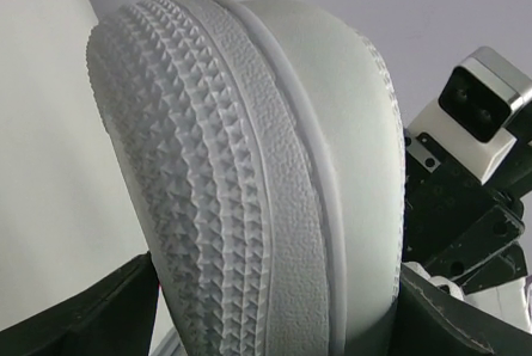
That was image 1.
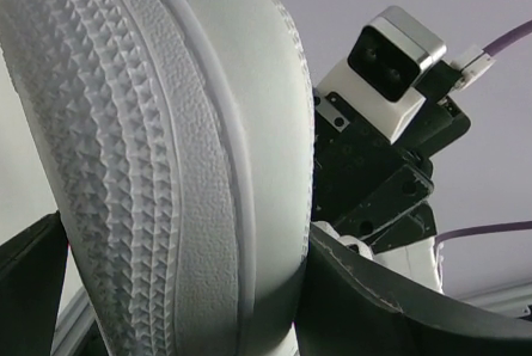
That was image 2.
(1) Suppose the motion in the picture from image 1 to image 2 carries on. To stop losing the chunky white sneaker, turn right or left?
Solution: left
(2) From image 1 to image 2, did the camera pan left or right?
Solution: right
